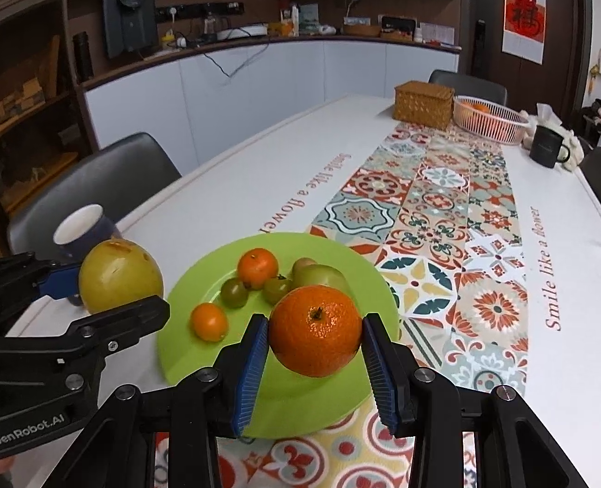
1. How far are the spot at (289, 66) and the spot at (516, 75) from each other in centimeters? No need to be exact. Don't use digits.
One hundred sixty-six centimetres
2. What distance separates the spot at (129, 320) from the spot at (410, 156) in centimeters? No need to be exact. Don't use digits.
Fifty-six centimetres
3. For this image, determine the depth of the spot at (478, 64). Give it in centimeters. No need to be exact. Don't use digits.
One hundred forty-nine centimetres
